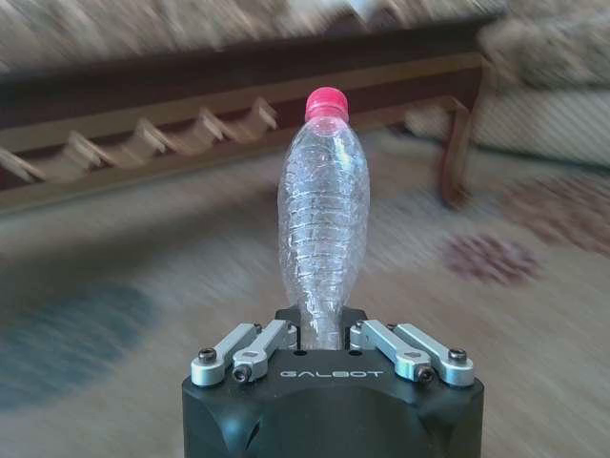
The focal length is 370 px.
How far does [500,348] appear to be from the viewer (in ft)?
1.935

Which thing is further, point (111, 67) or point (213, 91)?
point (213, 91)

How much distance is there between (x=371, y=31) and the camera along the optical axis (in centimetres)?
70.3

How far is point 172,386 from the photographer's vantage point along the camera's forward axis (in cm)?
60.3

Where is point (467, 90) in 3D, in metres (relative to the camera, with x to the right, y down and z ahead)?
(0.392, -0.334, 0.869)

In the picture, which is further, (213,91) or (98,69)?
(213,91)

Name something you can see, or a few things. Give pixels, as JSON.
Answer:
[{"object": "bottle", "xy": [323, 223]}]

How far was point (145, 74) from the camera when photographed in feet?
1.829

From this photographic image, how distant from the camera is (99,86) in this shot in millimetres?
540

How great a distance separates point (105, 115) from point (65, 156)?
86mm

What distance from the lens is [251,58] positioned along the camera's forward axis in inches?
24.26

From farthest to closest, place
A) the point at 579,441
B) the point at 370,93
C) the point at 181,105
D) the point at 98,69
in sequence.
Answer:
the point at 370,93 > the point at 181,105 > the point at 98,69 > the point at 579,441

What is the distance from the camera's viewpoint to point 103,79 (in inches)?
21.14

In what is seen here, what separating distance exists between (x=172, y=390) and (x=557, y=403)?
1.842 feet

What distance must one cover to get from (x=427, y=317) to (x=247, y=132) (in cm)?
46.6

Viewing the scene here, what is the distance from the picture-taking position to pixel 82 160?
57.1cm

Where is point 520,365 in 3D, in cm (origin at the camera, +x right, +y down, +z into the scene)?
(33.2, 20.1, 55.6)

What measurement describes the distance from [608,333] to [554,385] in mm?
174
